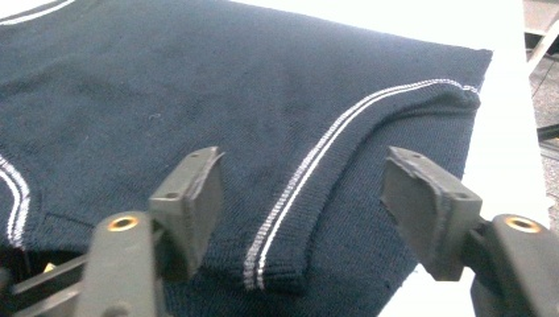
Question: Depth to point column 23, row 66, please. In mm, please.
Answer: Approximately 261 mm.

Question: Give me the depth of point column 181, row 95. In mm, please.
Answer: It's roughly 225 mm from the lens.

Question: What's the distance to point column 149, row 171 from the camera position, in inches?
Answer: 7 in.

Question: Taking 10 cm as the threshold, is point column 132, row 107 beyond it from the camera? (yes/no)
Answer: Yes

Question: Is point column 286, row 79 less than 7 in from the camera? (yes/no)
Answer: No

